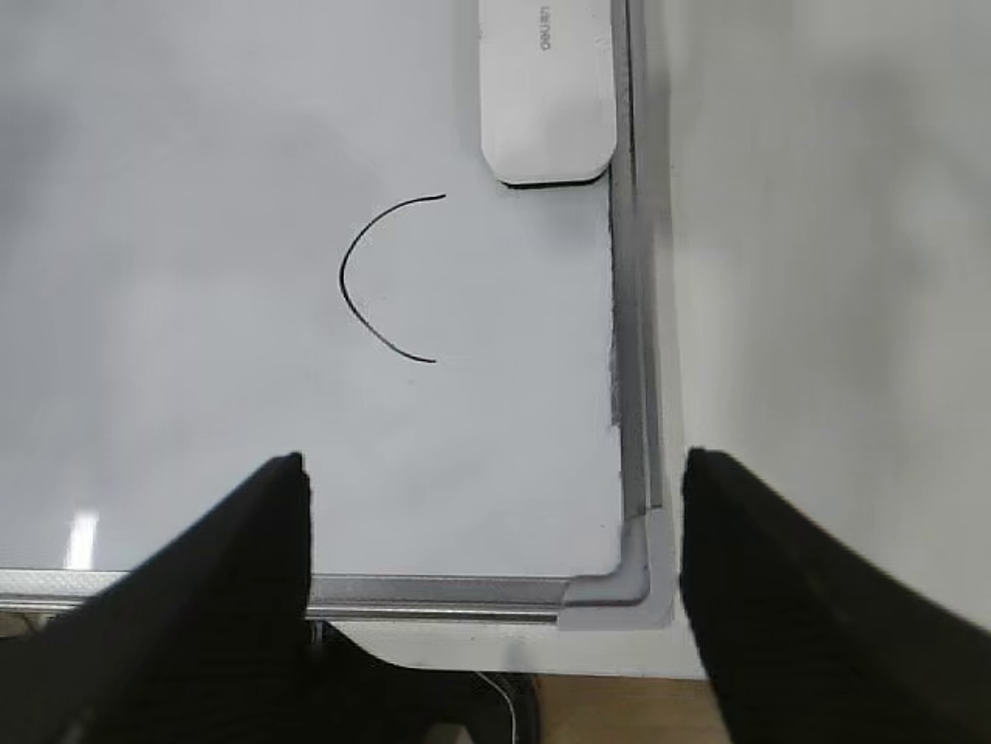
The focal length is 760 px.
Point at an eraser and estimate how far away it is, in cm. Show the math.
Pixel: (542, 93)
Edges: (479, 92), (615, 92)
Span in pixels = 615 - 479 = 136 px
True span ≈ 6.4 cm
Depth = focal length · true span / span in pixels = 760 · 6.4 / 136 = 35.8 cm
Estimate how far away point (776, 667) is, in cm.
8.7
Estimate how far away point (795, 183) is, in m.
0.362
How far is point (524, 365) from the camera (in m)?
0.343
